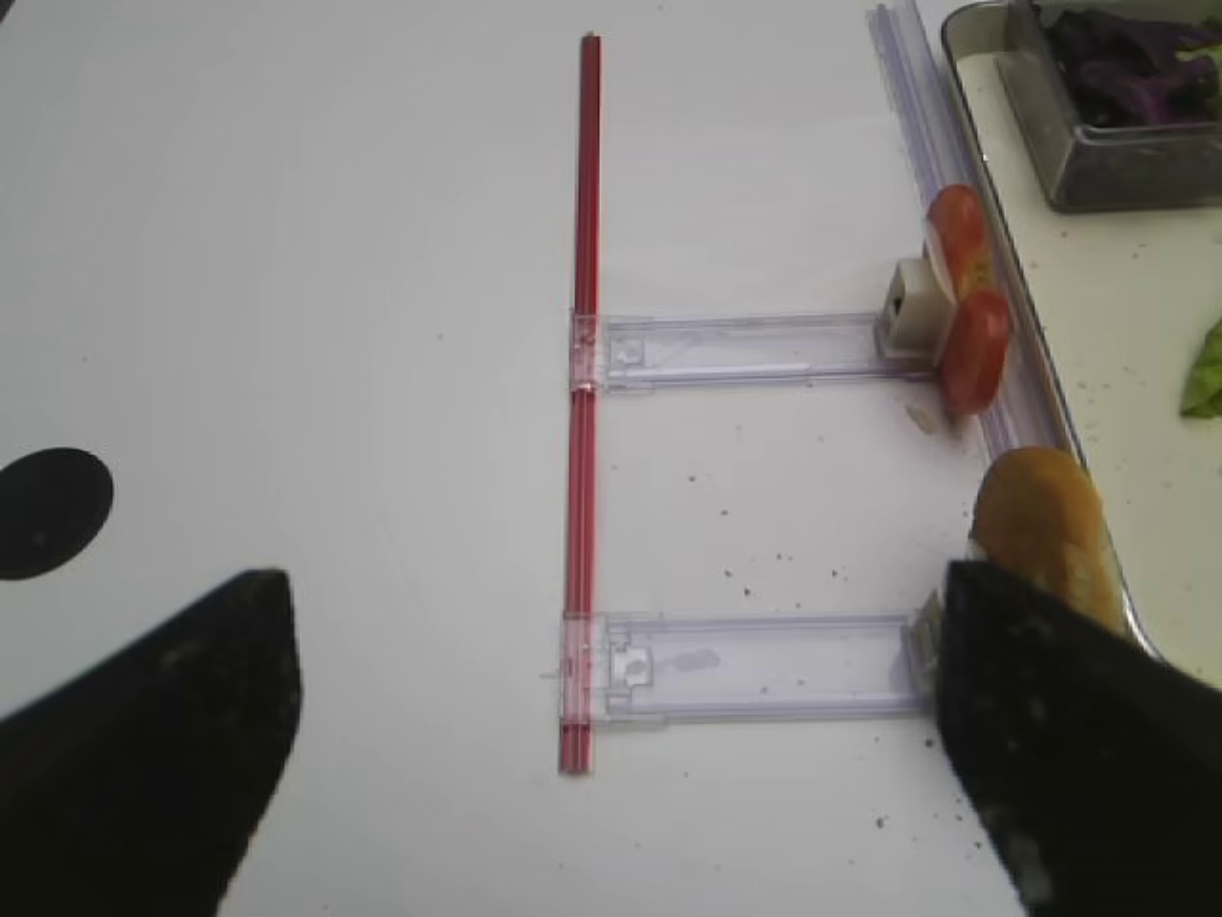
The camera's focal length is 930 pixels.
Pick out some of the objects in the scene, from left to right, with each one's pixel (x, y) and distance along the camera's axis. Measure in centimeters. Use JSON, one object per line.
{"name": "black round disc", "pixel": [54, 501], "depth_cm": 38.5}
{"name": "red stick", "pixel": [575, 734], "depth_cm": 32.0}
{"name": "clear plastic rail", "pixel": [610, 354], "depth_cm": 40.9}
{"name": "clear plastic rail", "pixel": [646, 671], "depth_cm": 33.1}
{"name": "red tomato slice", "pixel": [957, 220], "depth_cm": 36.3}
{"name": "red tomato slice", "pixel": [970, 369], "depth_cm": 34.3}
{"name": "brown bread bun", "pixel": [1037, 514], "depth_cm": 26.8}
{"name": "metal container", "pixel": [1079, 167], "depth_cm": 41.5}
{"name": "purple vegetable", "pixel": [1119, 71], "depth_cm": 47.3}

